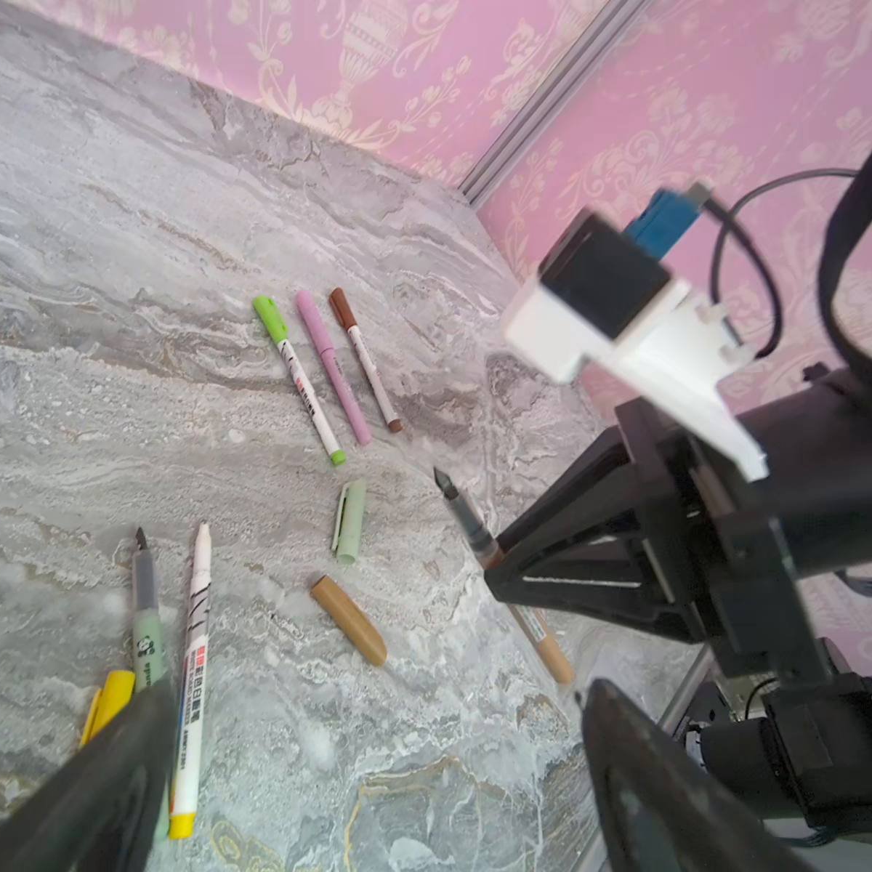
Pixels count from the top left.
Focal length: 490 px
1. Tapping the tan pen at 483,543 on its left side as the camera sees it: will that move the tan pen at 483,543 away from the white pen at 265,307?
yes
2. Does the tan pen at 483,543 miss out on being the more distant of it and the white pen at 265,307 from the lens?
yes
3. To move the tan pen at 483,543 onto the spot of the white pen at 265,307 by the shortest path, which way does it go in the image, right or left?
left
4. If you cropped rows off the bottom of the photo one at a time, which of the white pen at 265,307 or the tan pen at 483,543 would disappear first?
the tan pen
